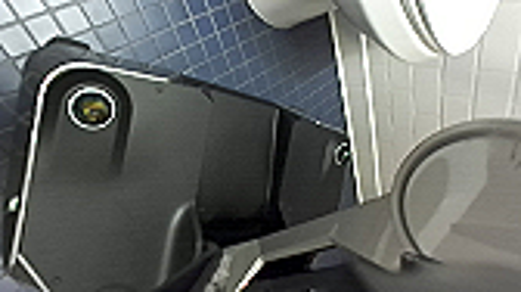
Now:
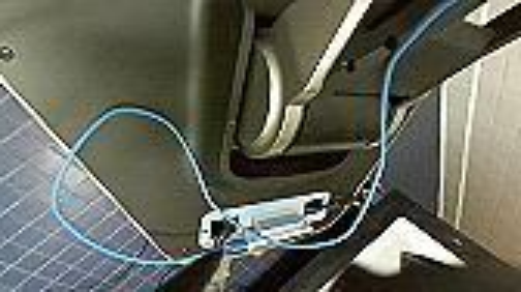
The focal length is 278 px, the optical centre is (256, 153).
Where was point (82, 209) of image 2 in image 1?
out of view
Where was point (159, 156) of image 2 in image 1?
out of view
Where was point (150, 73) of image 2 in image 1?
[137, 275]
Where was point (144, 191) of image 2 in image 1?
out of view
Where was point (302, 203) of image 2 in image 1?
out of view
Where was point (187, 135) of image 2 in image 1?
out of view
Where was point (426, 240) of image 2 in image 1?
out of view
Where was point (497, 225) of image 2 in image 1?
out of view
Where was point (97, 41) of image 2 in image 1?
[109, 265]
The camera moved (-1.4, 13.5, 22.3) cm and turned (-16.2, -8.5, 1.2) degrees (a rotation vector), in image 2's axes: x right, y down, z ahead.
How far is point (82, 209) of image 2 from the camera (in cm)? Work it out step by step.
Match in image 1: out of view, so can't triangulate
Depth: about 62.4 cm
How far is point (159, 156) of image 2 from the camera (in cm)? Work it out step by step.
Match in image 1: out of view, so can't triangulate
Depth: about 29.0 cm
